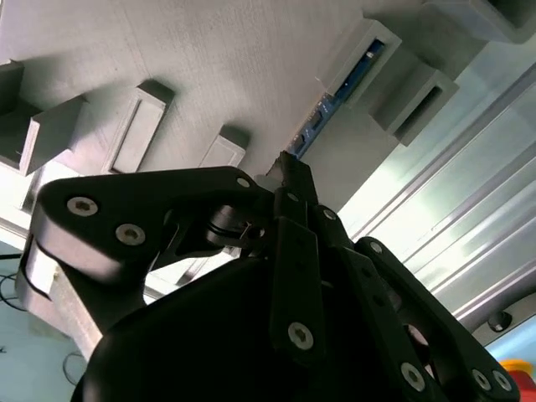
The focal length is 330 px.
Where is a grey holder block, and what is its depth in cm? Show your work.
Pixel: (149, 104)
Edge pixels: (122, 123), (152, 138)
Span in the image = √((152 - 122)² + (138 - 123)²) = 34 px
True span ≈ 1.7 cm
Depth = focal length × true span / span in the image = 330 × 1.7 / 34 = 16.5 cm
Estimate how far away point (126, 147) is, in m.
0.183
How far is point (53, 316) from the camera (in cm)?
8.2
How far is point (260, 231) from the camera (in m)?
0.114
